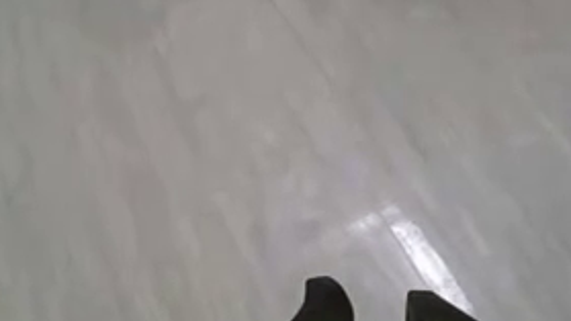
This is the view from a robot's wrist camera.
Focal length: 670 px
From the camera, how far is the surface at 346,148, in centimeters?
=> 17.2
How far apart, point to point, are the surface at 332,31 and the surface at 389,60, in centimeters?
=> 1.8
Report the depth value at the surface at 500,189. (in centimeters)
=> 16.4
